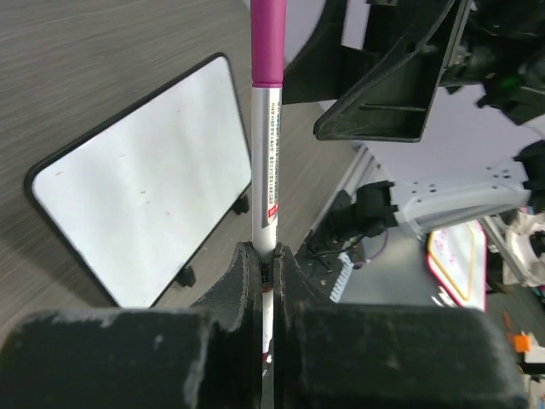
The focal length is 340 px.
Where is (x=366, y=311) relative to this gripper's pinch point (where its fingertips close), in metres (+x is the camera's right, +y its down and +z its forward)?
(0.013, -0.008, -0.115)

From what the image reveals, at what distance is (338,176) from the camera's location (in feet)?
2.532

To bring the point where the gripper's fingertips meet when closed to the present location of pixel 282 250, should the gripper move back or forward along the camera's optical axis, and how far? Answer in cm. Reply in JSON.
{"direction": "back", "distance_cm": 2.4}

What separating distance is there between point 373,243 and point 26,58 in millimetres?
701

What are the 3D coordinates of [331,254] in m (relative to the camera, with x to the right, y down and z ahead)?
(0.114, 0.094, 0.655)

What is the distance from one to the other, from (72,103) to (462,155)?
80.1 cm

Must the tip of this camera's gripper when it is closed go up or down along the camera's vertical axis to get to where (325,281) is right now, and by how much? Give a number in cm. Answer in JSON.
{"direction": "down", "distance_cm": 12.2}

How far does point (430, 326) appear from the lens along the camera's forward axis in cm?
3.3

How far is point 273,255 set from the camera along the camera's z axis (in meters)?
0.122

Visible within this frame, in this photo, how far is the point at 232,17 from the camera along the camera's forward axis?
714 millimetres

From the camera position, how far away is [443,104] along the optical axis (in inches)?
29.58

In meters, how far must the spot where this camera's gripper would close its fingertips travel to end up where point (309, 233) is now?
0.502

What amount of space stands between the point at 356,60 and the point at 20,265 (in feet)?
1.274

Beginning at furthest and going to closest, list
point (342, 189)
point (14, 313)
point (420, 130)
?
point (342, 189) > point (14, 313) > point (420, 130)

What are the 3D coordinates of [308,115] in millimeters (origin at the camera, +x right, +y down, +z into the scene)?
(82, -212, 779)

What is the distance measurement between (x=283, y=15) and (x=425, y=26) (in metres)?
0.145

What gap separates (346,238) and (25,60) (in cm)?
57.0

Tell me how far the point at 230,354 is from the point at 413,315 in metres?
0.025

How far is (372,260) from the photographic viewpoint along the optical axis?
747 mm

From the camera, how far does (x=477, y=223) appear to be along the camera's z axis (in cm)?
120.5

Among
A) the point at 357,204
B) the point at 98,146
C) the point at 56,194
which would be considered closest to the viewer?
the point at 56,194

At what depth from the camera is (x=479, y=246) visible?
1.134 meters

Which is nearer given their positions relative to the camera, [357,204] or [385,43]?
[385,43]

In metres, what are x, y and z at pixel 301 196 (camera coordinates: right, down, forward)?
(0.056, -0.020, 0.666)

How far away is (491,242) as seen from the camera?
1.320 meters

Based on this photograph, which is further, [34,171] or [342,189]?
[342,189]
